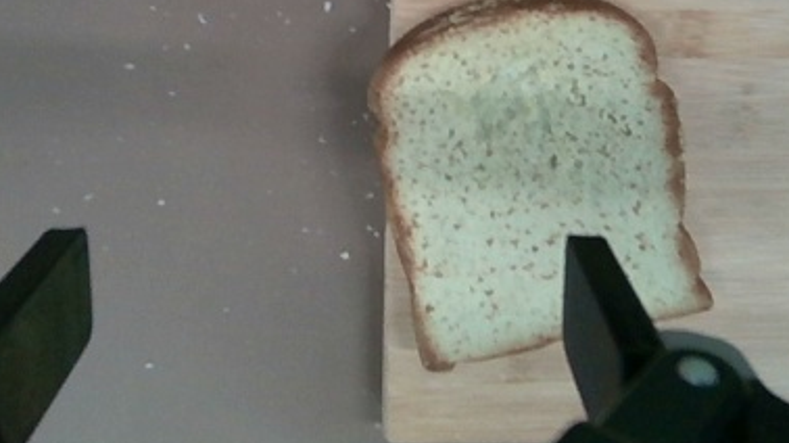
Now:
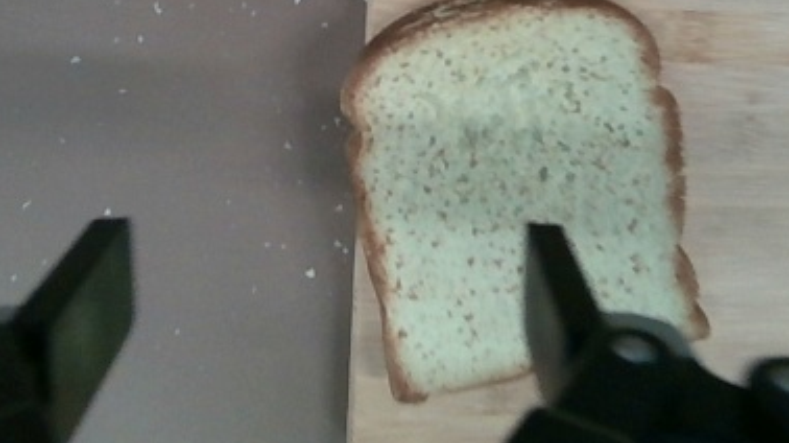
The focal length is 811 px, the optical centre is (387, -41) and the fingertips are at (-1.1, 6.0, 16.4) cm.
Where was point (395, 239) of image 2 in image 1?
[420, 223]
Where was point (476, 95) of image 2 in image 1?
[490, 91]
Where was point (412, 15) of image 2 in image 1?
[430, 21]
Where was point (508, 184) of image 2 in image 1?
[521, 171]
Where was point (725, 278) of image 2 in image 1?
[726, 255]
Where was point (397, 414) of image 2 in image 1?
[427, 383]
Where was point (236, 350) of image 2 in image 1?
[279, 326]
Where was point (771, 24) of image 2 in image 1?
[761, 20]
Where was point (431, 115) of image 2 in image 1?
[449, 111]
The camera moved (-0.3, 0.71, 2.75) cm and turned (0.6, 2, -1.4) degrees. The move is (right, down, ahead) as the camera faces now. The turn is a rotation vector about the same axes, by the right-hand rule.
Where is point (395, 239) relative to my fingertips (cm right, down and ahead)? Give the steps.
Match in image 1: (420, 223)
Lens distortion: small, but the shift is too small to rely on once the turn is undone
Depth: about 26.7 cm
Right of the camera = (x - centre x) * depth / focal length = (395 - 387) * 26.7 / 811 = 0.3 cm
Down from the camera = (y - centre y) * depth / focal length = (239 - (-41)) * 26.7 / 811 = 9.2 cm
Offset = (right, down, depth) - fingertips = (0.3, 9.2, 26.7) - (-1.1, 6.0, 16.4) = (1.4, 3.2, 10.3) cm
Would closing now pinch that exact spot? no
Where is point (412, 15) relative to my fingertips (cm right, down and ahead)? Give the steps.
Match in image 1: (430, 21)
Lens distortion: small
With the camera's turn undone = (430, 21) rotated by (-0.6, -2, 1.4) degrees = (400, 30)
Shift in y = 30 - 15 = 15 px
Pixels from centre = 30 - (-41) = 71 px
Depth = (focal length * move down - pixels from centre * move ahead) / shift = (811 * 0.71 - 71 * 2.75) / 15 = (575.81 - 195.25) / 15 = 380.56 / 15 = 25.4 cm
Right of the camera = (x - centre x) * depth / focal length = (412 - 387) * 25.4 / 811 = 0.8 cm
Down from the camera = (y - centre y) * depth / focal length = (15 - (-41)) * 25.4 / 811 = 1.8 cm
Offset = (right, down, depth) - fingertips = (0.8, 1.8, 25.4) - (-1.1, 6.0, 16.4) = (1.9, -4.2, 9.0) cm
Would closing now pinch that exact spot? no
